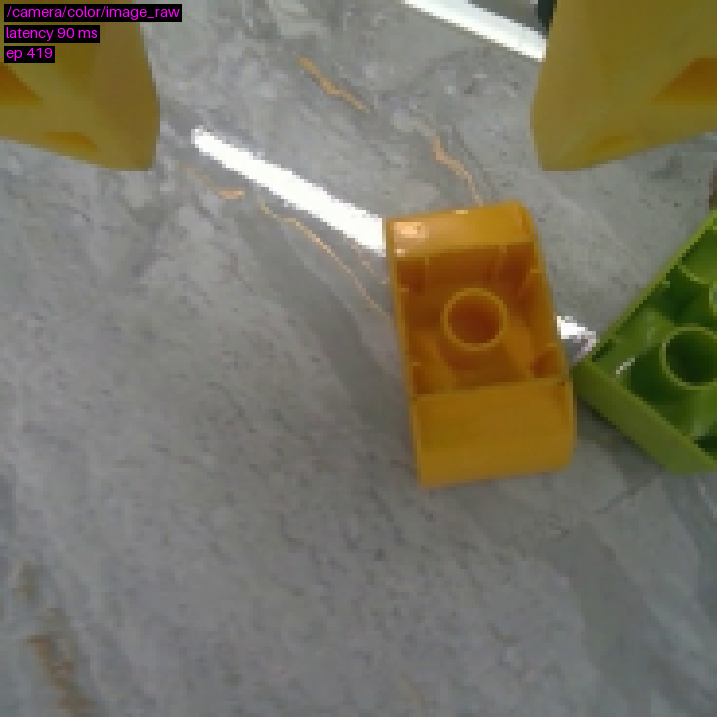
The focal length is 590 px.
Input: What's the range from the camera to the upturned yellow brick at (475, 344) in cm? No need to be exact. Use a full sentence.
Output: Along the camera's viewing axis, the upturned yellow brick at (475, 344) is 12 centimetres out.
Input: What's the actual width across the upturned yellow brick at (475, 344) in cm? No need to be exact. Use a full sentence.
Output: A gripper closing on the upturned yellow brick at (475, 344) needs an opening of about 3 centimetres.
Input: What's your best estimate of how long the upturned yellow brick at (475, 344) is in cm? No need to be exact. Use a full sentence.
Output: The estimated length of the upturned yellow brick at (475, 344) is 6 centimetres.
